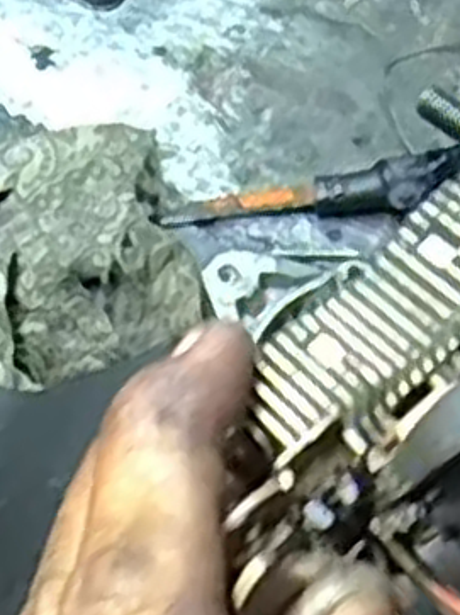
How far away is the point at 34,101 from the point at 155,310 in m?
0.163

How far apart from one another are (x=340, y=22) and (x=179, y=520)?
54.7 cm

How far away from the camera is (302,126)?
611 millimetres

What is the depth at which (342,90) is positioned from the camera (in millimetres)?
626

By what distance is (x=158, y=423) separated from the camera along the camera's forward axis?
150mm

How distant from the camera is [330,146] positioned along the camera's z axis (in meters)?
0.606

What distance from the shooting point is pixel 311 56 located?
2.084 ft

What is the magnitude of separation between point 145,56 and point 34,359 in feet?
0.682

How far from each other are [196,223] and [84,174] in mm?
76

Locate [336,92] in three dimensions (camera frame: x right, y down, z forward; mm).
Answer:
(56, -114, 626)

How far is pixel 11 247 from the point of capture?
1.560 feet

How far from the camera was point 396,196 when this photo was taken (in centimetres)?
56.4

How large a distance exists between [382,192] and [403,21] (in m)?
0.144

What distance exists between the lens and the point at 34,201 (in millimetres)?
494

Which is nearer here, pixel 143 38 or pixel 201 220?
pixel 201 220

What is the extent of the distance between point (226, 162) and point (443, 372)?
0.430m

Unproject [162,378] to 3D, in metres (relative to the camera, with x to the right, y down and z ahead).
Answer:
(-0.009, 0.009, 0.155)

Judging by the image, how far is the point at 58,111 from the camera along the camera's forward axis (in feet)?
1.956

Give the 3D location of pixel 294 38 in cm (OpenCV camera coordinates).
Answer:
(3.5, -14.7, 64.2)
